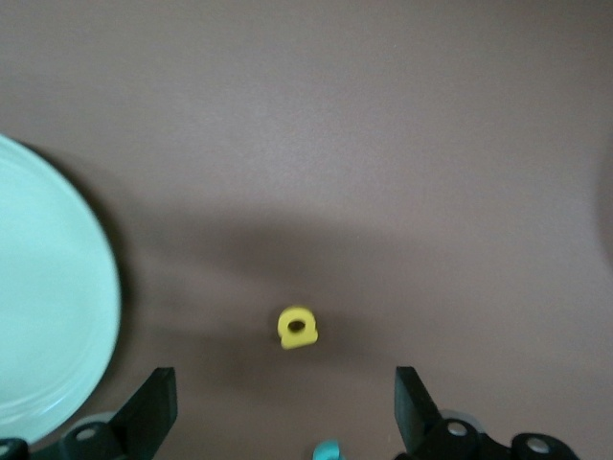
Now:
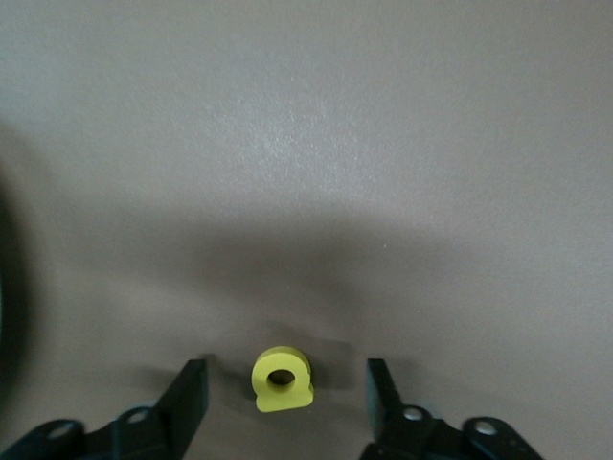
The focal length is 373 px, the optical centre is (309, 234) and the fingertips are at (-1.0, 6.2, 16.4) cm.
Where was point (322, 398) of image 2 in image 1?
[323, 338]
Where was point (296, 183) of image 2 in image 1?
[309, 189]
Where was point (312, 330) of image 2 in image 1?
[316, 295]
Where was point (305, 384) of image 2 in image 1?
[313, 329]
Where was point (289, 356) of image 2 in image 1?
[303, 311]
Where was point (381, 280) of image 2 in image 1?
[356, 263]
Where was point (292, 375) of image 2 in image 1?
[303, 324]
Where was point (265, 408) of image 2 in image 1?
[287, 346]
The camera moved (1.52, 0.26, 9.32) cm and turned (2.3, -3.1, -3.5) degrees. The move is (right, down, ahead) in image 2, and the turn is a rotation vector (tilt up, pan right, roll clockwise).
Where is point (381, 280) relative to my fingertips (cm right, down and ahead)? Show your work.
Match in image 1: (356, 263)
Lens distortion: small
Without the rotation = (356, 263) rotated by (-2.3, 3.1, 3.5) degrees = (375, 282)
Disparity in x = 375 - 381 = -6 px, too small to triangulate
Depth ≈ 15.7 cm
Right of the camera = (x - centre x) * depth / focal length = (381 - 309) * 15.7 / 373 = 3.0 cm
Down from the camera = (y - centre y) * depth / focal length = (280 - 234) * 15.7 / 373 = 1.9 cm
From the fingertips = (right, down, depth) - fingertips = (3.0, 1.9, 15.7) - (-1.0, 6.2, 16.4) = (4.0, -4.3, -0.7) cm
Between the fingers? no
